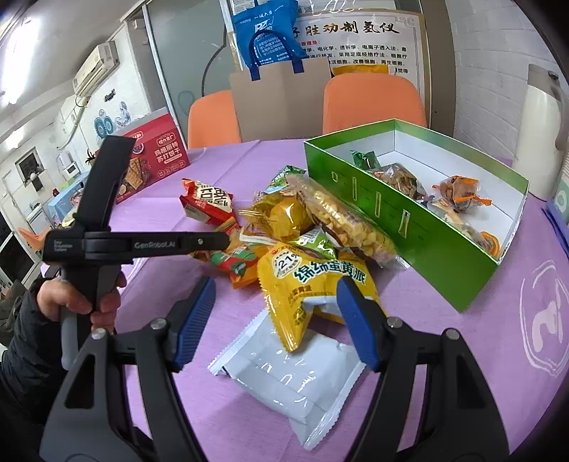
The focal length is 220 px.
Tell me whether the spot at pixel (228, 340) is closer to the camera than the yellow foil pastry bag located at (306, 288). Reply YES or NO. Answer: NO
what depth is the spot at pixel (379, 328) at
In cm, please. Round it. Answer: 7
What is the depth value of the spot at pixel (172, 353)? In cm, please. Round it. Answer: 6
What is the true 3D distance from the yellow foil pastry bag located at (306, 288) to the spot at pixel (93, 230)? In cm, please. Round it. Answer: 15
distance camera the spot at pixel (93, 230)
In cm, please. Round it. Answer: 12
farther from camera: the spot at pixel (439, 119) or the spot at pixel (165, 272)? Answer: spot at pixel (439, 119)
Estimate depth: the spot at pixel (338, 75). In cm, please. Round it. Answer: 60
